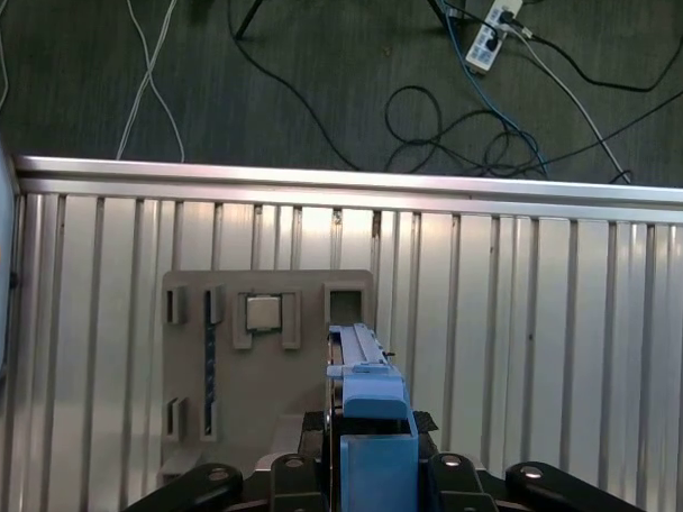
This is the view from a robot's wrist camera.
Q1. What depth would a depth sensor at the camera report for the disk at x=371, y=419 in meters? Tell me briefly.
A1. Depth: 0.130 metres.

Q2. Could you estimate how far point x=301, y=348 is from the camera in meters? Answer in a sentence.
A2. That's 0.435 metres.

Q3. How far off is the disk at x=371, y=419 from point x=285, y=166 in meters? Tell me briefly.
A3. Looks like 1.223 metres.

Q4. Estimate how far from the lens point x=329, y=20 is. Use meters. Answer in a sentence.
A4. Point x=329, y=20 sits about 1.310 metres away.

